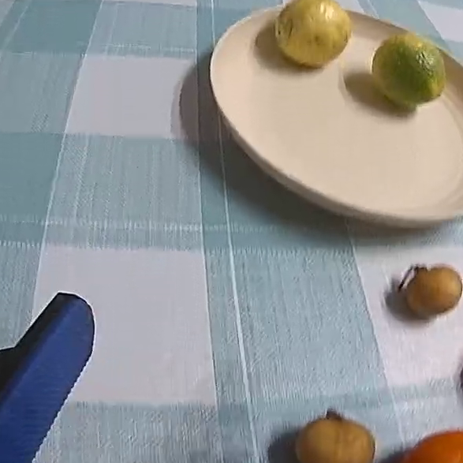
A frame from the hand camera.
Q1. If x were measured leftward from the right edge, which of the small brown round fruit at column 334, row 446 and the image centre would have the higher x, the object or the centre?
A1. The centre.

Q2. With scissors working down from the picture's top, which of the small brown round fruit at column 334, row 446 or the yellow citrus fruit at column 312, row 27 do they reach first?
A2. The yellow citrus fruit.

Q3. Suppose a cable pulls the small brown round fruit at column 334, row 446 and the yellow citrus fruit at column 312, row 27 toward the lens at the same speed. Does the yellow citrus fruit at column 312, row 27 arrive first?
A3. No.

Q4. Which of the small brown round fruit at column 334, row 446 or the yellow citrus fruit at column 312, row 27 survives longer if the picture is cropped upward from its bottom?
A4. The yellow citrus fruit.

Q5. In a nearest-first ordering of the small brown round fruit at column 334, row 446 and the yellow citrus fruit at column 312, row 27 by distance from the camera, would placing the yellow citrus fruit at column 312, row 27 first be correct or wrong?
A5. Wrong.

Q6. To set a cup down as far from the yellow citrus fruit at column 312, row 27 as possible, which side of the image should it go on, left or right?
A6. Left.

